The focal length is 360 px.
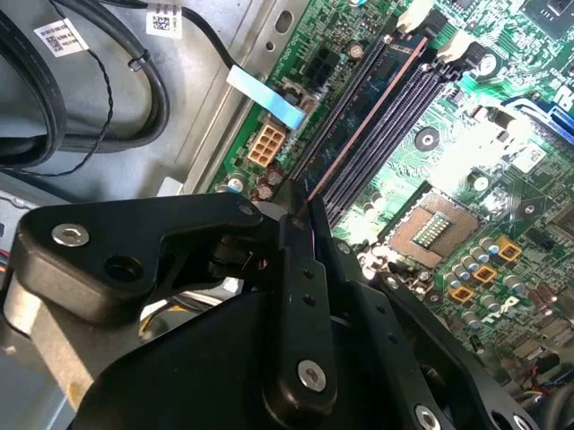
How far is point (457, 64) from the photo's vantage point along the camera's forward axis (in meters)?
0.14

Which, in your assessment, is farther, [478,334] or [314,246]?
[478,334]

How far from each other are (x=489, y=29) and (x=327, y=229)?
11.1cm

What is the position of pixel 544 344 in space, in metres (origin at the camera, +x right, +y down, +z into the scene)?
(0.174, 0.088, 0.236)

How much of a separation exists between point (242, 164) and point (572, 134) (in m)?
0.15

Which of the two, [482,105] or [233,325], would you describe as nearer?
[233,325]

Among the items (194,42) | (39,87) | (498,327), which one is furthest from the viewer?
(498,327)

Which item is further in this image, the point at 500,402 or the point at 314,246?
the point at 314,246

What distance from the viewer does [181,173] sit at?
19.3cm

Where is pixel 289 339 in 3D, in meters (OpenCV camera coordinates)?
(0.001, 0.024, 0.068)

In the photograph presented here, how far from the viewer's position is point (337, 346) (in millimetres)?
82

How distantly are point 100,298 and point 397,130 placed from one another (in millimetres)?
143

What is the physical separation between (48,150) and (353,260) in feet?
0.46

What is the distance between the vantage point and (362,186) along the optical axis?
178 mm

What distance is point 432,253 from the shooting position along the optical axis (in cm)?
20.4

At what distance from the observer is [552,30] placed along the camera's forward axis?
0.15 m

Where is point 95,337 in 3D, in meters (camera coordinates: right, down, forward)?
(-0.035, 0.022, 0.064)

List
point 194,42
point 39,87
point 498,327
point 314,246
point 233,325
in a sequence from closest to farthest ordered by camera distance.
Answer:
point 233,325, point 314,246, point 39,87, point 194,42, point 498,327

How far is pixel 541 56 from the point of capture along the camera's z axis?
0.15m

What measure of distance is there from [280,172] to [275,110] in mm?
33

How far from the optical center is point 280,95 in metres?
0.15

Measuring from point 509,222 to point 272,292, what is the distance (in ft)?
0.55

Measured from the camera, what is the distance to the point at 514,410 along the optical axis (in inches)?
3.17
